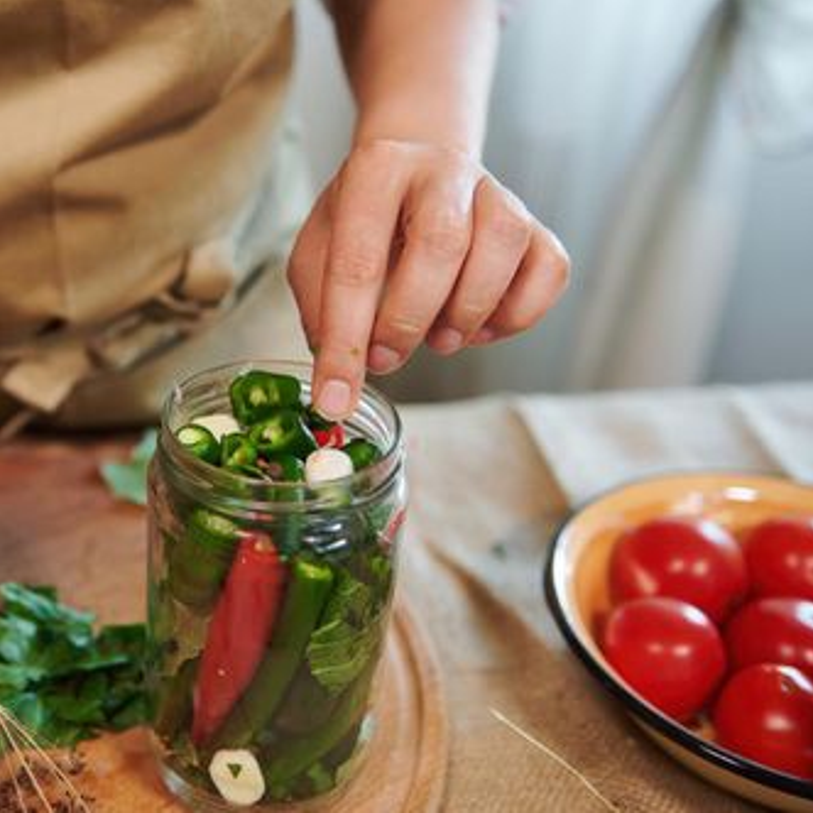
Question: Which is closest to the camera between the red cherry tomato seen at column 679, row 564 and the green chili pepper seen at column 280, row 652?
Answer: the green chili pepper

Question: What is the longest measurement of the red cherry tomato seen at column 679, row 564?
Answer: around 59 mm

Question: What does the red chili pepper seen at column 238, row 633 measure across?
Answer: around 22 mm

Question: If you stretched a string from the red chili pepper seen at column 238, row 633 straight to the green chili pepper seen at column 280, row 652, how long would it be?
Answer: around 17 mm

